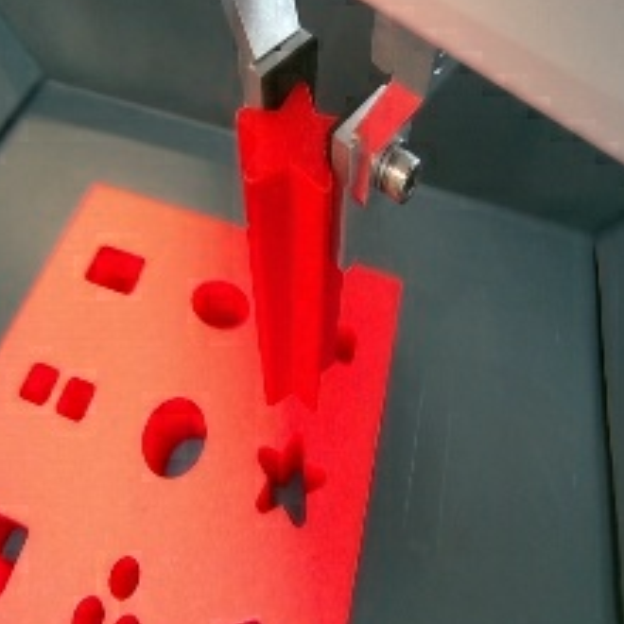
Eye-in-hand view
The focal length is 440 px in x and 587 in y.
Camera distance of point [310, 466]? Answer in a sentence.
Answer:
The estimated depth of point [310, 466] from the camera is 24.1 centimeters.
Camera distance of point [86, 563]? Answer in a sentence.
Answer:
The estimated depth of point [86, 563] from the camera is 21.5 centimeters.
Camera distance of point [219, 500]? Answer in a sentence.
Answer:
The estimated depth of point [219, 500] from the camera is 23.1 centimeters.
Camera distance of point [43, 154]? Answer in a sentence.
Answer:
The estimated depth of point [43, 154] from the camera is 39.6 centimeters.
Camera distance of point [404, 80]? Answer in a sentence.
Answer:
The estimated depth of point [404, 80] from the camera is 10.3 centimeters.
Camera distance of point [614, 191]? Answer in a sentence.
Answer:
The estimated depth of point [614, 191] from the camera is 34.6 centimeters.
